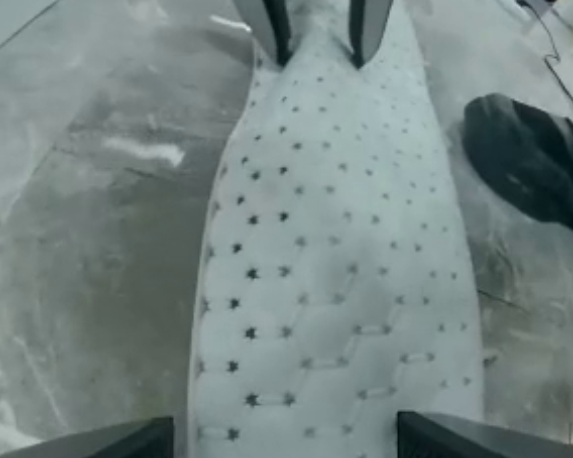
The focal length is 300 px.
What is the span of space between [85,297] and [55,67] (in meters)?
0.173

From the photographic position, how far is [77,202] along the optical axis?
143 millimetres

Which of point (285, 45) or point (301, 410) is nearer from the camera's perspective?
point (301, 410)

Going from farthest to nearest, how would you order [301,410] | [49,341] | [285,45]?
[285,45] → [49,341] → [301,410]

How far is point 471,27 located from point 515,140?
41.2 centimetres

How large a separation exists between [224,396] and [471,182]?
0.247m

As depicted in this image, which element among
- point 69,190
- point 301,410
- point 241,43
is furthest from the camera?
point 241,43

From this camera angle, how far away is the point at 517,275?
205mm

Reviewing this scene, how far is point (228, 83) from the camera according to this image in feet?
0.682

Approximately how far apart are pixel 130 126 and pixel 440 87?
299 mm

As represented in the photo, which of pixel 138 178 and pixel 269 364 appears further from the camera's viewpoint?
pixel 138 178

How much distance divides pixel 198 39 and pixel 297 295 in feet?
0.740

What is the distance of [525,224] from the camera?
23.7cm

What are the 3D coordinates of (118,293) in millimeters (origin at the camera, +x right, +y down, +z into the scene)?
(-78, 28, 129)

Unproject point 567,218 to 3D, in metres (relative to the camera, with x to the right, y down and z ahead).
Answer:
(0.276, -0.018, 0.238)

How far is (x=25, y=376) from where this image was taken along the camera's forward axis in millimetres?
101

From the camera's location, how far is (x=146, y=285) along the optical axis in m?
0.134

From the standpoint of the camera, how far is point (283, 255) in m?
0.107

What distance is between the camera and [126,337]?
0.121 meters

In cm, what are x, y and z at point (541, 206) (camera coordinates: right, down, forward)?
(22.9, -2.6, 22.9)

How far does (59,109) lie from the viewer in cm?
16.4

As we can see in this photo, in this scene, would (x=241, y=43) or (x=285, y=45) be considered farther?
(x=241, y=43)

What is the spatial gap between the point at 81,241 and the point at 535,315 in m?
0.308
